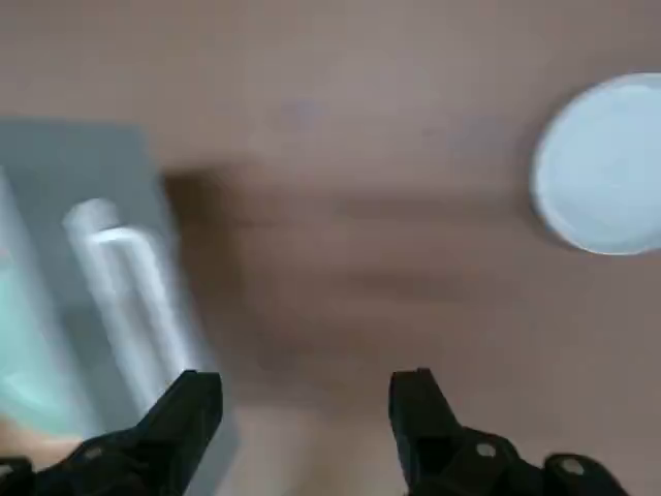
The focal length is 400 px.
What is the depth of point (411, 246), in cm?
48.3
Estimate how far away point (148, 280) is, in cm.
26.7
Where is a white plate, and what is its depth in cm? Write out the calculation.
Position in the image: (595, 181)
Edge pixels: (595, 87), (595, 252)
Span in pixels = 252 − 87 = 165 px
True span ≈ 17.6 cm
Distance = focal length × true span ÷ span in pixels = 400 × 17.6 ÷ 165 = 42.7 cm
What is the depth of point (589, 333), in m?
0.482
